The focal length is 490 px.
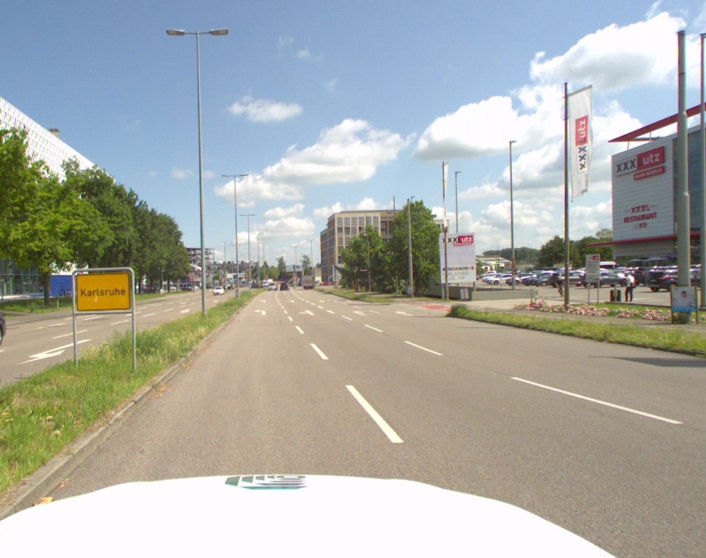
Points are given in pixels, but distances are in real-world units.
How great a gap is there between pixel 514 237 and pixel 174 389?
143 feet

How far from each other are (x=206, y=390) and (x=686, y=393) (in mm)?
6632

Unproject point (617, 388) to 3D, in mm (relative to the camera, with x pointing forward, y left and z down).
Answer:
(8000, -3689, 1574)

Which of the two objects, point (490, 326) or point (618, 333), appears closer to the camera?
point (618, 333)

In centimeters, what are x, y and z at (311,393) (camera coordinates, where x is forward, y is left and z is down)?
(686, 63, 156)

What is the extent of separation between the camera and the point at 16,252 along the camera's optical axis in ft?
103

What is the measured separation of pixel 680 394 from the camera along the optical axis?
774 centimetres

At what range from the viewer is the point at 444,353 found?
1184 cm

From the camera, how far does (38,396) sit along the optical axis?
16.0ft

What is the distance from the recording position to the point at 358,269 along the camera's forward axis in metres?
79.3

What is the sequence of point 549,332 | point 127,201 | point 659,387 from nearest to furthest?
point 659,387
point 549,332
point 127,201

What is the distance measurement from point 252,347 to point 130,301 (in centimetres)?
506

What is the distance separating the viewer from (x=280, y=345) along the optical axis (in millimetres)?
12726

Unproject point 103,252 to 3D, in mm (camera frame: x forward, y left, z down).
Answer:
(46698, 25585, -2743)

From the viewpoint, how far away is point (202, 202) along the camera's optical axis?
20383 millimetres

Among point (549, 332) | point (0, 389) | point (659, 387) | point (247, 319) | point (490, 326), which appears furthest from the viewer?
point (247, 319)

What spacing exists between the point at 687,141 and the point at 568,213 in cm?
786

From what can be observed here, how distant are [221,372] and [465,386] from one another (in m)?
4.00

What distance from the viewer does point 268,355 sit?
35.2 ft

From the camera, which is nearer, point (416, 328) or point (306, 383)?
point (306, 383)

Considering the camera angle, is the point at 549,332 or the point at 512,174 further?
the point at 512,174

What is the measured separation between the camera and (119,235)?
48.6 m

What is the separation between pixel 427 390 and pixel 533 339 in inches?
359
